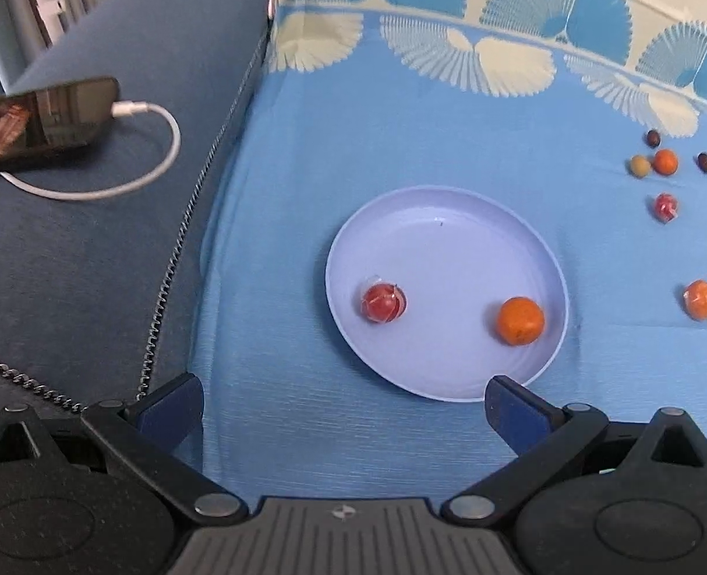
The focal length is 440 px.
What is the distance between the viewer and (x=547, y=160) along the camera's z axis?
0.445 m

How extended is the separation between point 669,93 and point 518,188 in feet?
1.562

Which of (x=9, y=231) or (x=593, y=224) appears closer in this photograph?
(x=9, y=231)

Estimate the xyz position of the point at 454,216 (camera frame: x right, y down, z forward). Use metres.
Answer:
(0.091, -0.063, 0.380)

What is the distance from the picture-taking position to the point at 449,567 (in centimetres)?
4.9

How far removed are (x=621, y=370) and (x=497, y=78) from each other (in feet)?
1.365

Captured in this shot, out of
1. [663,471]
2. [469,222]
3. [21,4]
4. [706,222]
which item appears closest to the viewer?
[663,471]

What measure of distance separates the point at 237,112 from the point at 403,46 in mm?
274

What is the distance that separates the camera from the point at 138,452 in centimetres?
7.3

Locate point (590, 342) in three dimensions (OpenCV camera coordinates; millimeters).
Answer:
(201, 47, 326)

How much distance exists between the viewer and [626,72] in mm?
563

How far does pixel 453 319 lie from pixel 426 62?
38.7 cm

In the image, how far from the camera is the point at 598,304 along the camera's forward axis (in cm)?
34.7

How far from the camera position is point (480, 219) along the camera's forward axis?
0.377 m

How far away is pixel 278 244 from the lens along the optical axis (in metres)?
0.361

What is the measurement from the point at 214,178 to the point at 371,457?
0.896ft

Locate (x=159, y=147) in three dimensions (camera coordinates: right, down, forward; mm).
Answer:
(-130, -93, 260)

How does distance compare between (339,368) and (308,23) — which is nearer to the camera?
(339,368)

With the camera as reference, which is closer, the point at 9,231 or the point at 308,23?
the point at 9,231

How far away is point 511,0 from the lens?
51.2 cm

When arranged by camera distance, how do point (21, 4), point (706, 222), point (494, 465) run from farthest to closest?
point (21, 4), point (706, 222), point (494, 465)

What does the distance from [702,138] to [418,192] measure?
549 millimetres

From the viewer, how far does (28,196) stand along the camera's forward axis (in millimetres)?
191
